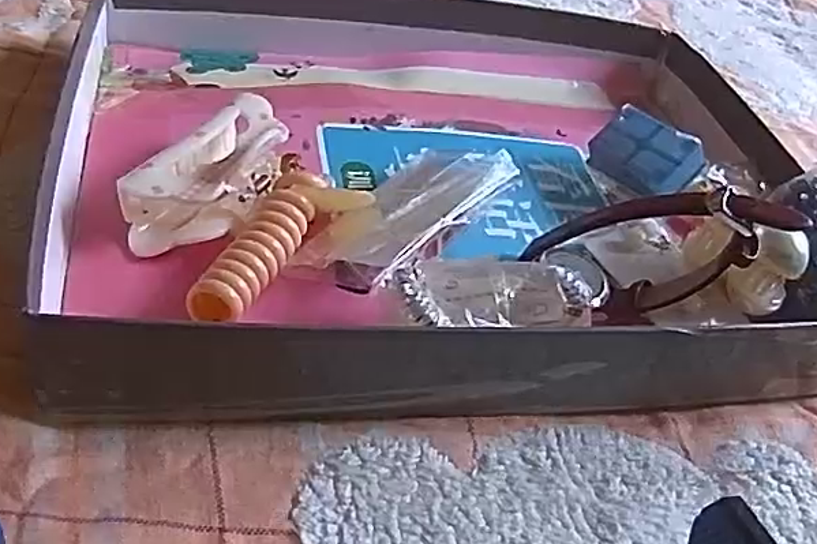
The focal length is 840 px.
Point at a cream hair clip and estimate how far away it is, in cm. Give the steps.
Position in the image: (201, 177)
Edges: (127, 238), (285, 128)
Apparent size = sqrt((285 - 127)**2 + (238 - 128)**2) = 193 px
Physical size ~ 6.8 cm
Distance = focal length * physical size / apparent size = 840 * 6.8 / 193 = 29.6 cm
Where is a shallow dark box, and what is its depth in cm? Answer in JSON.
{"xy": [453, 368], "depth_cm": 23.2}
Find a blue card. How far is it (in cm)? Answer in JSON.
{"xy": [550, 186], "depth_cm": 34.5}
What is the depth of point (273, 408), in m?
0.233
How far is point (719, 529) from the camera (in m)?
0.101
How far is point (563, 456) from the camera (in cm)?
25.0
